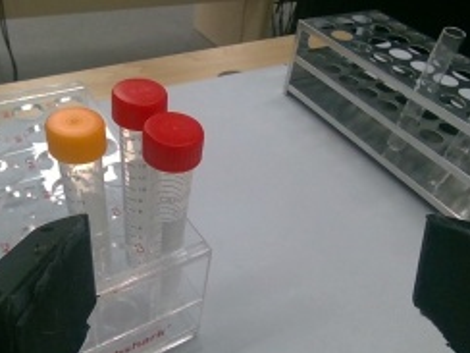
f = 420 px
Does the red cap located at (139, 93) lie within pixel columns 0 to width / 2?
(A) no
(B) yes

(B) yes

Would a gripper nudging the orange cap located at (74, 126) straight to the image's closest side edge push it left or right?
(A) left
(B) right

(A) left

